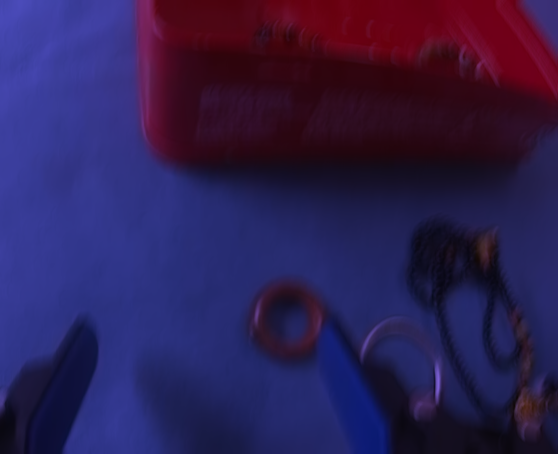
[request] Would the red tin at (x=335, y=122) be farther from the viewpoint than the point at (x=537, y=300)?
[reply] Nope.
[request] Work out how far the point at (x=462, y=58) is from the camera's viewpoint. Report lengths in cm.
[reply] 25.7
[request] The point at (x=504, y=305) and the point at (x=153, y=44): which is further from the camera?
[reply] point at (x=504, y=305)
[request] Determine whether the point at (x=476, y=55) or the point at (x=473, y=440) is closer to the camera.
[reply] point at (x=473, y=440)
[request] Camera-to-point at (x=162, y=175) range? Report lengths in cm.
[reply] 16.1
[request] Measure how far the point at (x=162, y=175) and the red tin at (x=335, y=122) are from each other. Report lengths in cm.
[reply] 7.5
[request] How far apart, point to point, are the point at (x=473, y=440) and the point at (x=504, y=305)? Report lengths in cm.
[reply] 14.6
